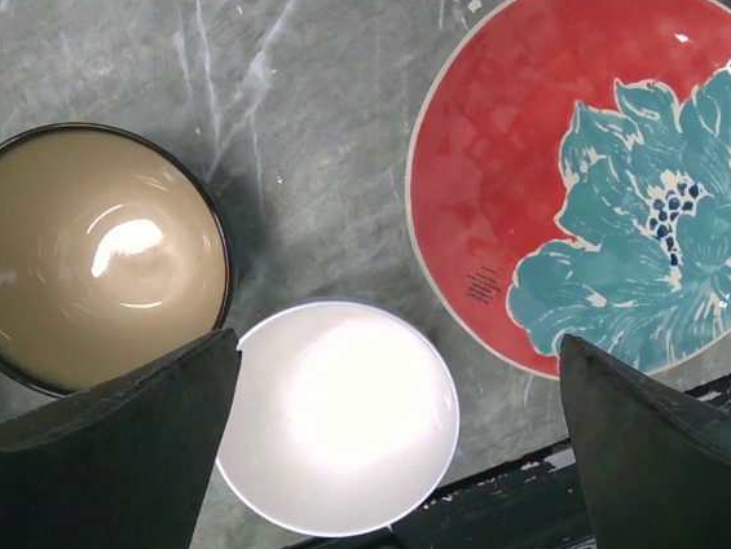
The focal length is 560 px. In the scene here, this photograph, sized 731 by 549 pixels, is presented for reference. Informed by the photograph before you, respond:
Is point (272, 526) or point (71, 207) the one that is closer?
point (71, 207)

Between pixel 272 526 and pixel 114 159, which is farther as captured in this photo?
pixel 272 526

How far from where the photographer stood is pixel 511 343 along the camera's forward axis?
298mm

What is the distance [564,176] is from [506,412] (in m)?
0.142

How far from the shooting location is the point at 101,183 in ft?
0.929

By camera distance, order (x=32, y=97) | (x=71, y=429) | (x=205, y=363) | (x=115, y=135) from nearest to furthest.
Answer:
(x=71, y=429) → (x=205, y=363) → (x=115, y=135) → (x=32, y=97)

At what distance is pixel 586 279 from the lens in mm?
305

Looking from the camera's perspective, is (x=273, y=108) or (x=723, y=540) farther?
(x=273, y=108)

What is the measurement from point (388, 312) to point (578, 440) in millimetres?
140

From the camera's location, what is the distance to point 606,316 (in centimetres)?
30.4

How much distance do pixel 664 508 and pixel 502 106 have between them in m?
0.245

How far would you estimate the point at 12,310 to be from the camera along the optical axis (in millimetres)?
274

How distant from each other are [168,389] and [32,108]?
0.875ft

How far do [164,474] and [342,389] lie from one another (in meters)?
0.210

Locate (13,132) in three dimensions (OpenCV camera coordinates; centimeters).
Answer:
(-18.6, -7.5, 31.5)

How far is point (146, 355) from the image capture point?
11.48 inches

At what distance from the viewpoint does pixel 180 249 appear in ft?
1.014

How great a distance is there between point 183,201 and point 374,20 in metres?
0.139

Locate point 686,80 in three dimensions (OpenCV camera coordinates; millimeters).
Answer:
(174, -105, 287)

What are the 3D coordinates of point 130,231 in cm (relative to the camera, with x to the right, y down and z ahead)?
(-12.3, -2.3, 30.6)

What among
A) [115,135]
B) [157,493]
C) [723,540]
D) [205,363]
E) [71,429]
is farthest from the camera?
[115,135]

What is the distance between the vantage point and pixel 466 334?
0.323 meters

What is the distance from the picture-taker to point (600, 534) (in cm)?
11.0
